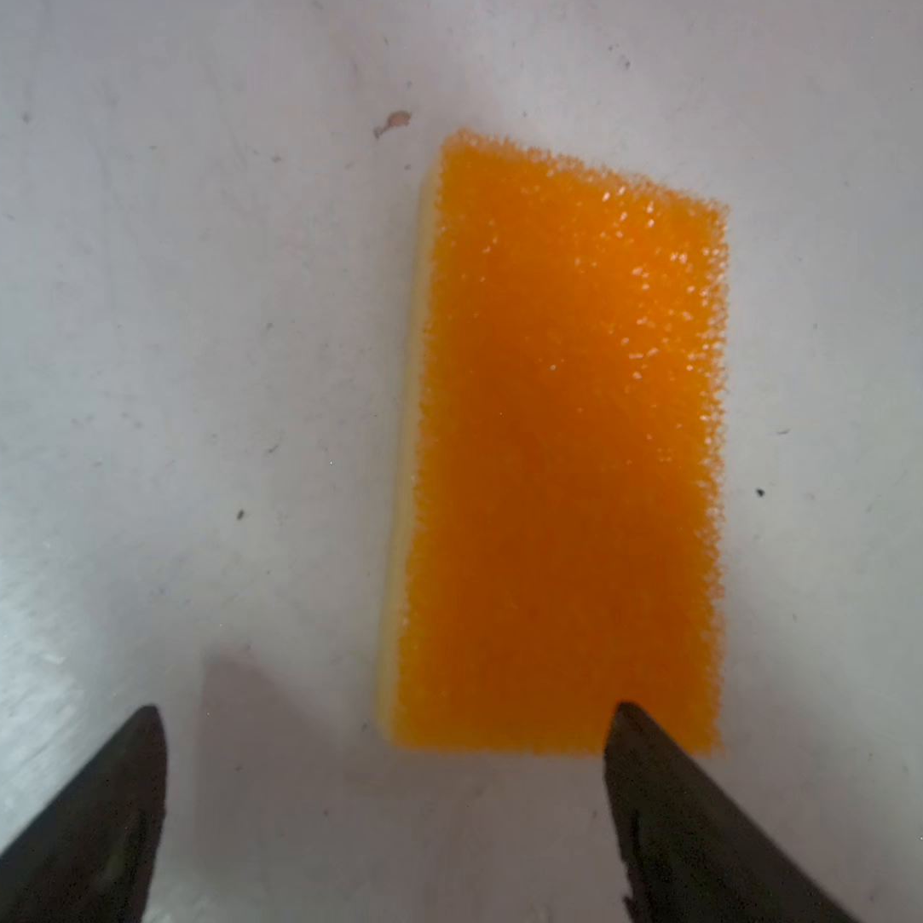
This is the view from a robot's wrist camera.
Is the pointing axis of your fingers within 3 cm of the orange sponge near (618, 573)? True or false?
False.

Looking down the gripper's axis, how far ahead of the tips is the orange sponge (cm)? Answer in a sentence.
Measured along the approach axis, the fingertips are short of the orange sponge by 3.7 cm.

